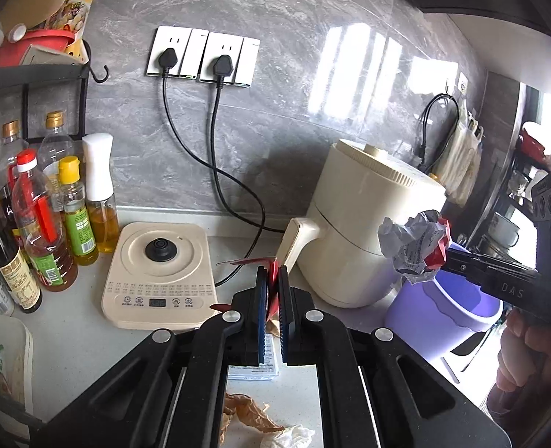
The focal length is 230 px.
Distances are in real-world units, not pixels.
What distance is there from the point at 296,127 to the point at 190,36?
258 mm

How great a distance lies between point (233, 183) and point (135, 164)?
196 mm

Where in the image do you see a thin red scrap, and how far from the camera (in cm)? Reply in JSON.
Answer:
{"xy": [272, 278], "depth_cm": 11.9}

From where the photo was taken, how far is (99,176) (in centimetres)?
26.7

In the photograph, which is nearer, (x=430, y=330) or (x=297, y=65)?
(x=430, y=330)

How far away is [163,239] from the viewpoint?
349 mm

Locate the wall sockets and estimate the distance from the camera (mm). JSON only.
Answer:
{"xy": [202, 57], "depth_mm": 274}

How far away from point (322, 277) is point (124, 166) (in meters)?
0.406

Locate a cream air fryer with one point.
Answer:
(373, 238)

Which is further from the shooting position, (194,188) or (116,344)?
(194,188)

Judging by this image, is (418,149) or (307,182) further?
(418,149)

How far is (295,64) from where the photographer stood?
1.078 feet

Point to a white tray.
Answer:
(6, 352)

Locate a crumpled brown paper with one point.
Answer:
(250, 414)

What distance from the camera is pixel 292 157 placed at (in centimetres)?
43.7

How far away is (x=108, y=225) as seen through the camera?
31.7cm

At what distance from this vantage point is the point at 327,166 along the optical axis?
36.5 cm

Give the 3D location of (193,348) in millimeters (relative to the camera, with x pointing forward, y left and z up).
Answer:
(61, 26, -40)

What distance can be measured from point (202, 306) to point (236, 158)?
26.5 centimetres

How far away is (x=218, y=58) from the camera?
0.279m

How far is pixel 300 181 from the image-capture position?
1.561 feet

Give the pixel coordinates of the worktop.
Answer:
[72,341]

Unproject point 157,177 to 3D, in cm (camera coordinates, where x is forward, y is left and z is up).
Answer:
(37.1, 21.8, 8.5)
